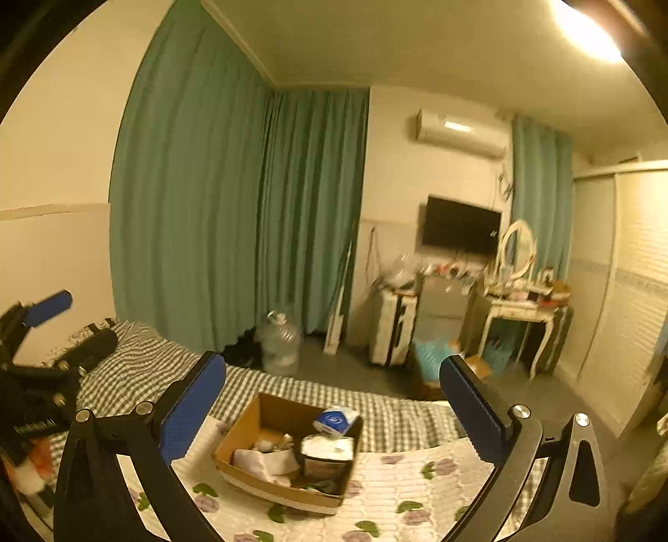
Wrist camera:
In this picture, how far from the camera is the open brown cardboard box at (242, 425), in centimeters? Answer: Looks like 41.6 centimeters.
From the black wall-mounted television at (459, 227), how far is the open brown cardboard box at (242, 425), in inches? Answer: Estimated: 88.0 inches.
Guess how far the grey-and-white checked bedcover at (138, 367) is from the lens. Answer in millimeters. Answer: Looks like 569 millimeters.
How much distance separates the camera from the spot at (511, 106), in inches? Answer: Estimated at 63.5 inches.
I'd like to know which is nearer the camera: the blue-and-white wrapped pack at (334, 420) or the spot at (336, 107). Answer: The blue-and-white wrapped pack at (334, 420) sits closer.
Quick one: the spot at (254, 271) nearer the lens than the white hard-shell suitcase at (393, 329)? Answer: Nope.
